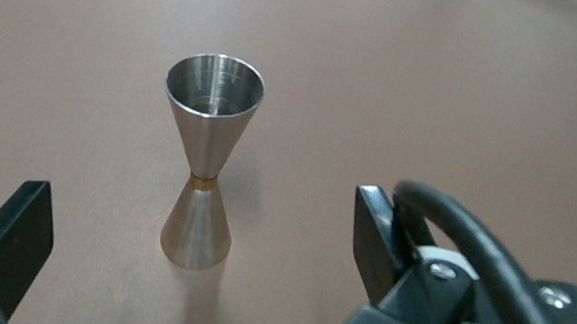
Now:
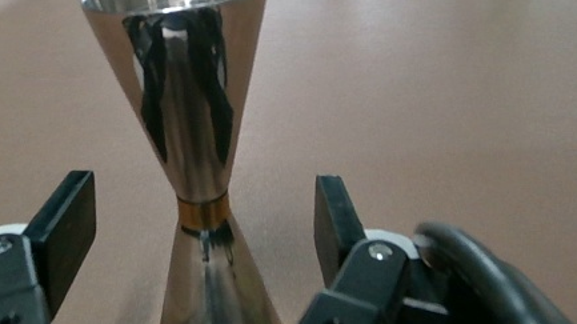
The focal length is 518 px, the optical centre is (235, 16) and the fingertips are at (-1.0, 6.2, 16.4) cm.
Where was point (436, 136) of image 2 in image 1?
[350, 124]
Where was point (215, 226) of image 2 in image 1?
[209, 189]
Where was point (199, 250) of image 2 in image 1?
[197, 201]
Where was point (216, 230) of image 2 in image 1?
[209, 191]
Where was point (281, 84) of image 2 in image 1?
[256, 50]
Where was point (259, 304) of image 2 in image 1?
[221, 225]
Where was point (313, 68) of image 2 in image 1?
[282, 39]
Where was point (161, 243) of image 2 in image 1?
[166, 177]
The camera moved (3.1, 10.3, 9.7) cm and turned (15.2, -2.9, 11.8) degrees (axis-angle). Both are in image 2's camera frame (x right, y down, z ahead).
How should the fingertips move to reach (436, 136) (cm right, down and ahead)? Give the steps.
In image 1: (350, 124)
Lens distortion: small
Without the rotation = (350, 124) rotated by (-15.2, 2.9, -11.8) degrees = (427, 249)
Parallax in y = 249 − 136 = 113 px
Pixels from centre = 249 − 16 = 233 px
Depth = (focal length × move down − pixels from centre × move ahead) / parallax = (518 × 10.3 − 233 × 9.7) / 113 = (5335.4 − 2260.1) / 113 = 3075.3 / 113 = 27.2 cm
Right of the camera = (x − centre x) × depth / focal length = (436 − 235) × 27.2 / 518 = 10.6 cm
Down from the camera = (y − centre y) × depth / focal length = (136 − 16) × 27.2 / 518 = 6.3 cm
Offset = (right, down, depth) − fingertips = (10.6, 6.3, 27.2) − (-1.0, 6.2, 16.4) = (11.6, 0.1, 10.8) cm
Is that point where the fingertips would close? no
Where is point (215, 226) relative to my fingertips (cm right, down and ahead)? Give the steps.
In image 1: (209, 189)
Lens distortion: small
Without the rotation = (209, 189) rotated by (-15.2, 2.9, -11.8) degrees = (290, 359)
Parallax in y = 359 − 226 = 133 px
Pixels from centre = 359 − 16 = 343 px
Depth = (focal length × move down − pixels from centre × move ahead) / parallax = (518 × 10.3 − 343 × 9.7) / 133 = (5335.4 − 3327.1) / 133 = 2008.3 / 133 = 15.1 cm
Right of the camera = (x − centre x) × depth / focal length = (215 − 235) × 15.1 / 518 = -0.6 cm
Down from the camera = (y − centre y) × depth / focal length = (226 − 16) × 15.1 / 518 = 6.1 cm
Offset = (right, down, depth) − fingertips = (-0.6, 6.1, 15.1) − (-1.0, 6.2, 16.4) = (0.4, -0.1, -1.3) cm
Is that point where the fingertips would close? yes
